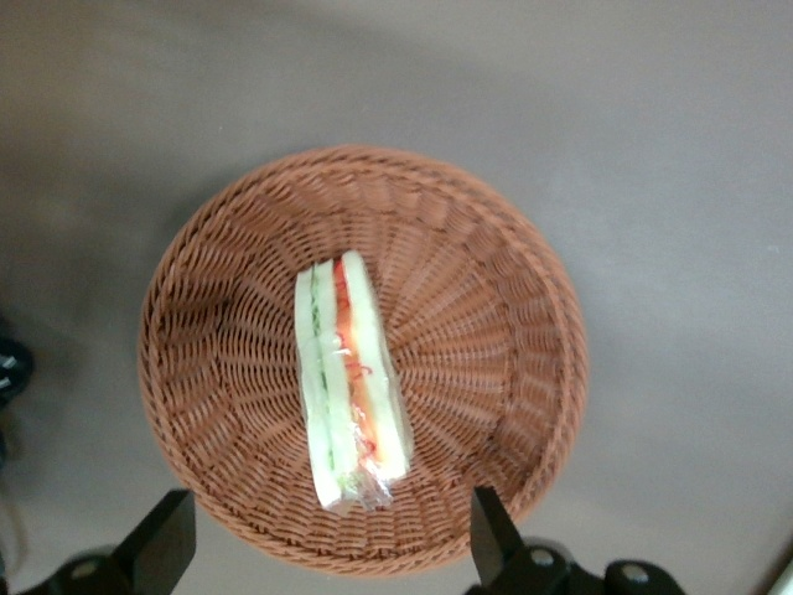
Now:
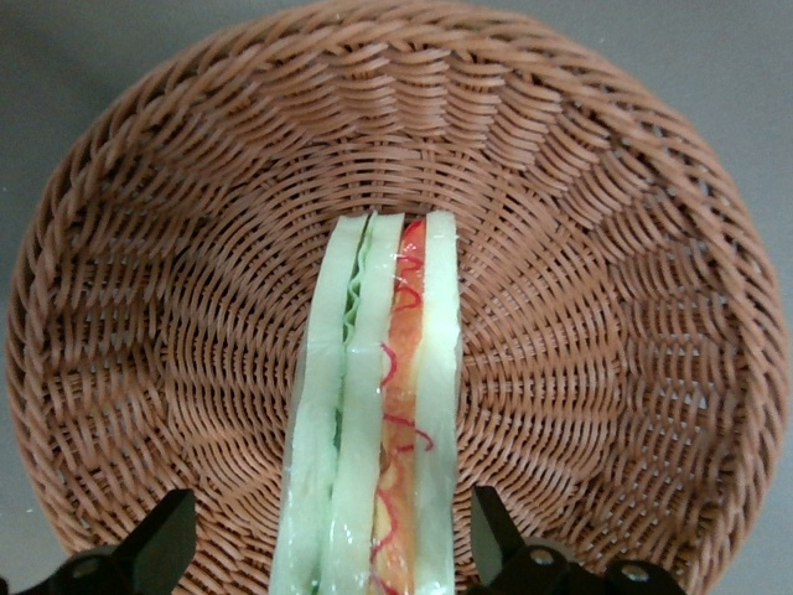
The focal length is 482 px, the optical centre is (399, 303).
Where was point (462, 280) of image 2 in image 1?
[379, 284]
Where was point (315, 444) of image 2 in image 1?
[314, 391]
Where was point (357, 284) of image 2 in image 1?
[315, 307]
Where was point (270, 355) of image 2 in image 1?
[288, 366]
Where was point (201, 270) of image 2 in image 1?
[232, 331]
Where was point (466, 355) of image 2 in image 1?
[401, 326]
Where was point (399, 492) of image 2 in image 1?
[360, 398]
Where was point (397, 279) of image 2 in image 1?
[336, 296]
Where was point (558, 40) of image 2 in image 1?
[369, 149]
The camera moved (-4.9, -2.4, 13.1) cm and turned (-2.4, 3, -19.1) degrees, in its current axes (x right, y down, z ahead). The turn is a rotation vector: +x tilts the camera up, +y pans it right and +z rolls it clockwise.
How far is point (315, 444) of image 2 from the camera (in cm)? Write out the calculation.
Match in image 1: (314, 391)
Lens distortion: small
Without the rotation = (314, 391) rotated by (2.4, -3, 19.1) degrees = (268, 335)
Parallax in y = 335 - 444 = -109 px
Pixels from centre = 335 - 303 = 32 px
Depth = (focal length · move down - pixels from centre · move ahead) / parallax = (482 · (-2.4) - 32 · 13.1) / (-109) = (-1156.8 - 419.2) / (-109) = -1576 / (-109) = 14.5 cm
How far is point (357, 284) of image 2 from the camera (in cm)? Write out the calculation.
Match in image 1: (315, 307)
Lens distortion: small
Without the rotation = (315, 307) rotated by (2.4, -3, 19.1) degrees = (296, 255)
Parallax in x = 296 - 357 = -61 px
Pixels from centre = 296 - 399 = -103 px
Depth = (focal length · move right - pixels from centre · move ahead) / parallax = (482 · (-4.9) - (-103) · 13.1) / (-61) = (-2361.8 - (-1349.3)) / (-61) = -1012.5 / (-61) = 16.6 cm
